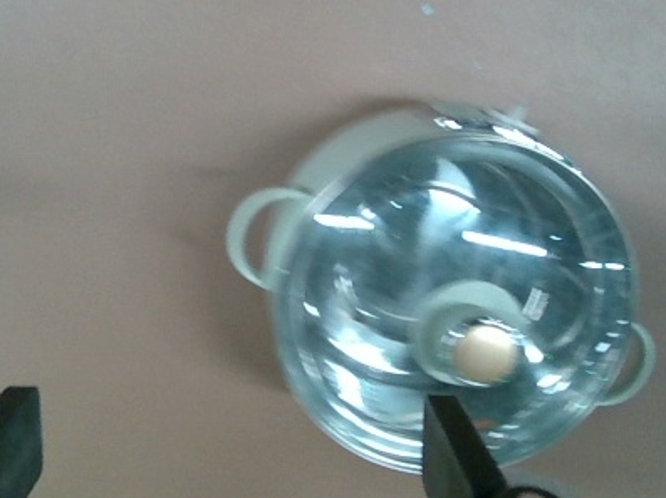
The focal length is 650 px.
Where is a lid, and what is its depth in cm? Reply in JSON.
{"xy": [400, 279], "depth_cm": 52.3}
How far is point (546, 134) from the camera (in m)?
0.540
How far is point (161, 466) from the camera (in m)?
0.599
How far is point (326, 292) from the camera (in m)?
0.503
